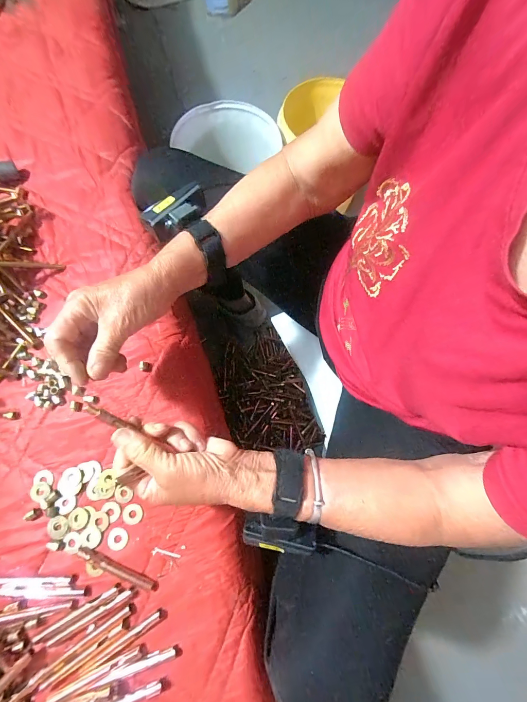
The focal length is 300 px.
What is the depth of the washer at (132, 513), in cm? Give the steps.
Opposite edges: (132, 503), (132, 525)
Actual span ≈ 2.4 cm
Span in the image = 525 - 503 = 22 px
Distance = focal length × actual span / span in the image = 300 × 2.4 / 22 = 32.7 cm
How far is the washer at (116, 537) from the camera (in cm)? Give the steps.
Opposite edges: (117, 526), (117, 551)
Actual span ≈ 2.7 cm
Span in the image = 551 - 526 = 25 px
Distance = focal length × actual span / span in the image = 300 × 2.7 / 25 = 32.4 cm
